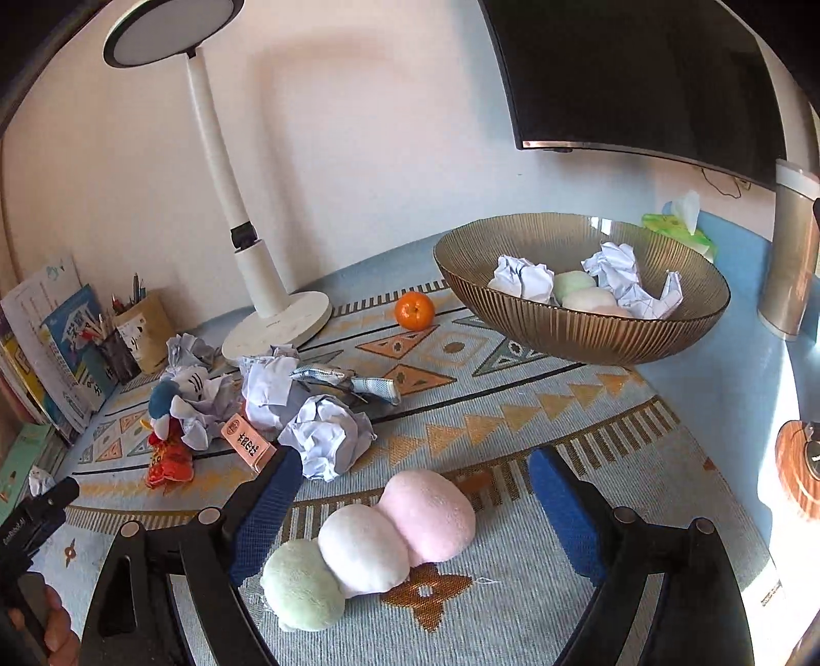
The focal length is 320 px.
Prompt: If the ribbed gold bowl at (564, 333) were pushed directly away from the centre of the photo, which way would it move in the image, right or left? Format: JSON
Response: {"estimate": "right"}

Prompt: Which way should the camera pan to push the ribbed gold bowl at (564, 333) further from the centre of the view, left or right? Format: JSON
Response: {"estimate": "left"}

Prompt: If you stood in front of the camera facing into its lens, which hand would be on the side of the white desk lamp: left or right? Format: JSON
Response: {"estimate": "right"}

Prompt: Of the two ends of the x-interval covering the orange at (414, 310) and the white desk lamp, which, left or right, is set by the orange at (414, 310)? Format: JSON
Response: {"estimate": "right"}

